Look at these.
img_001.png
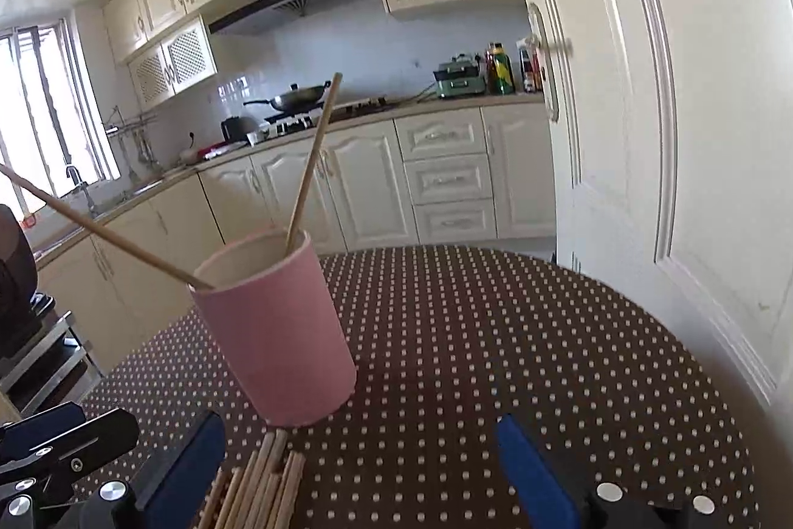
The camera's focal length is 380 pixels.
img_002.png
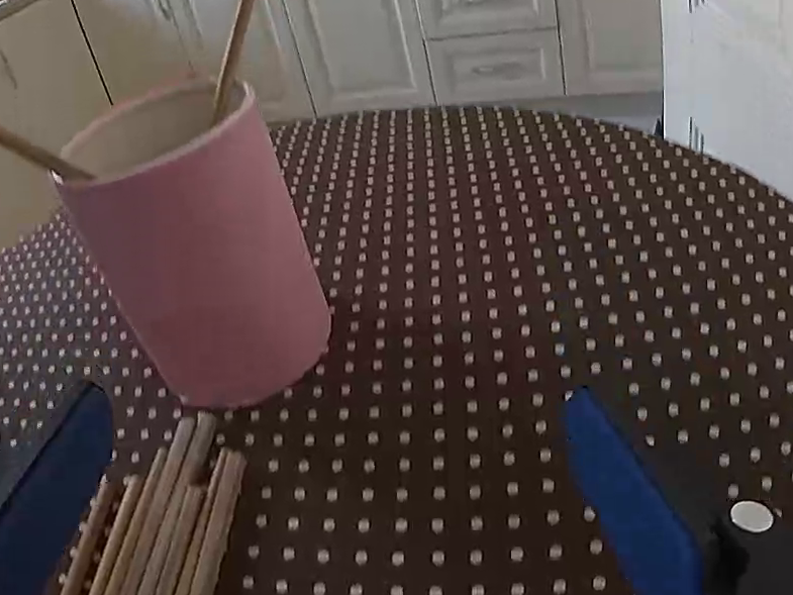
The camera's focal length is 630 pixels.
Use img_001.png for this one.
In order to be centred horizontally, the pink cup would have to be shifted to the right.
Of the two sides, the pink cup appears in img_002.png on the left.
